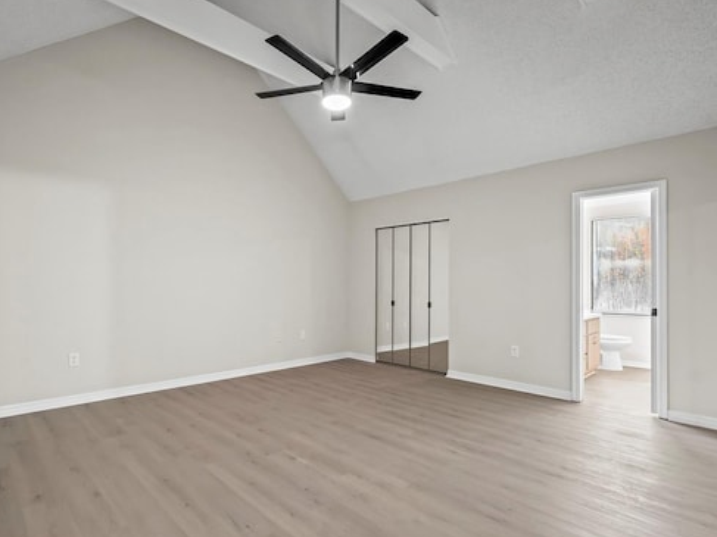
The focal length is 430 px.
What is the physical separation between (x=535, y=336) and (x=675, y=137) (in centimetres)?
223

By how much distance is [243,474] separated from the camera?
2.60 metres

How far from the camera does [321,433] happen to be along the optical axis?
337 cm

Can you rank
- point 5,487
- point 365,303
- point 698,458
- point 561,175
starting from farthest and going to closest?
1. point 365,303
2. point 561,175
3. point 698,458
4. point 5,487

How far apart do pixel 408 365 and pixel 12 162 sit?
517cm

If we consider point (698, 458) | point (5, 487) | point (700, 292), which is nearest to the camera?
point (5, 487)

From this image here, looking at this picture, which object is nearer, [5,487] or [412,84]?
[5,487]

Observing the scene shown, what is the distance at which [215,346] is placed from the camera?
198 inches

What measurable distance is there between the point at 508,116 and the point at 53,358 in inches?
199

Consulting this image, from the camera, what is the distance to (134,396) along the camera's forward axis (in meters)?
4.24

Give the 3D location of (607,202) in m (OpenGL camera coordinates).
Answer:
(3.60, 0.96, -6.68)

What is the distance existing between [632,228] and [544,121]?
3.14 m

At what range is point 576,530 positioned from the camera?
7.05ft

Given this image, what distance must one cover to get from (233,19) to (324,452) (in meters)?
4.04

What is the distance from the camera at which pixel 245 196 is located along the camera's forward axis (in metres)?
5.44

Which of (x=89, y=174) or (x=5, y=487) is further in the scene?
(x=89, y=174)

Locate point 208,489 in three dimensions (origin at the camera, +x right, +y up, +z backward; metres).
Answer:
(-0.89, -1.30, -2.39)

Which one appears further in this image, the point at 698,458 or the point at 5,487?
the point at 698,458

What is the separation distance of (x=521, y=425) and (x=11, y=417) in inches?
176

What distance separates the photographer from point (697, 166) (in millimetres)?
3997

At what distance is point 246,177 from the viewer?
215 inches

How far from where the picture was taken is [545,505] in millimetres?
2376

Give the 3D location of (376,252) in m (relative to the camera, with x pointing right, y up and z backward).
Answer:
(0.24, 0.24, -6.57)
